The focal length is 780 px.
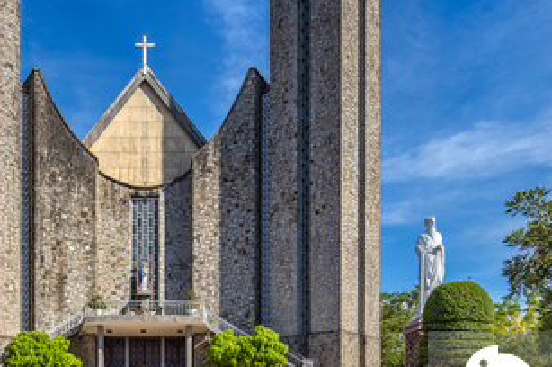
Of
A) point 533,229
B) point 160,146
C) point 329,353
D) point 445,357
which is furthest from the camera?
point 160,146

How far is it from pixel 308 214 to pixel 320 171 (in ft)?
5.10

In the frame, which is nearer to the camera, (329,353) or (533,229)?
(533,229)

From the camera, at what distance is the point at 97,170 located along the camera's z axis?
27329 millimetres

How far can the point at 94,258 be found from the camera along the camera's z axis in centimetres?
2688

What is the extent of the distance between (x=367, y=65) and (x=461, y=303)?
34.7ft

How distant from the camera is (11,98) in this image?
982 inches

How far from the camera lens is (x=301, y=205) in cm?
2591

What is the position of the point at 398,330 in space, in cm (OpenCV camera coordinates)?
(551, 674, 3836)

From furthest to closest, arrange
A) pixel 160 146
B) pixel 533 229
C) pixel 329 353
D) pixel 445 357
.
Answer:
1. pixel 160 146
2. pixel 329 353
3. pixel 445 357
4. pixel 533 229

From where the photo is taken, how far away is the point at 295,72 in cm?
2621

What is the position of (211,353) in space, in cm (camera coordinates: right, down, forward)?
(-189, 482, 2261)

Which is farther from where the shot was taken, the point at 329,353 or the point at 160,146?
the point at 160,146

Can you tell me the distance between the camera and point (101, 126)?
3045cm

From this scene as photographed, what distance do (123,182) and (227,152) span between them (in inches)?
167

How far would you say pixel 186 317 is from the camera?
23826 mm

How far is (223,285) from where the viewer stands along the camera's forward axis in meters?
27.6

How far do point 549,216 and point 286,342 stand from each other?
14438 millimetres

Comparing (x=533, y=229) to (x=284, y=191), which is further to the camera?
(x=284, y=191)

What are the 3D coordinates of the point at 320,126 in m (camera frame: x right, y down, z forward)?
(1.39, -1.83, 25.33)

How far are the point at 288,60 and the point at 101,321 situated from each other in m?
10.6

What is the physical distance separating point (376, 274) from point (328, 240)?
1.92 meters

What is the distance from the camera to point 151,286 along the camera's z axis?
90.1 ft
